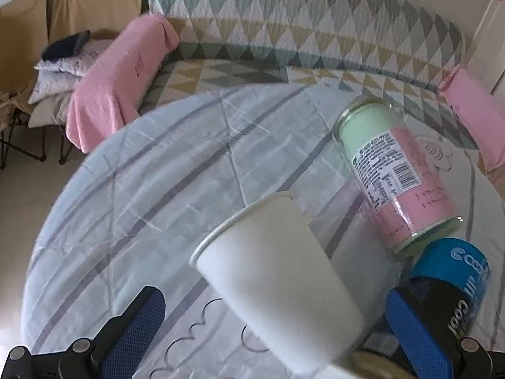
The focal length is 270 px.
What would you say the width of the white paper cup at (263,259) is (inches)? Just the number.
2.2
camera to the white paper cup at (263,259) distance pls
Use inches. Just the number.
5.0
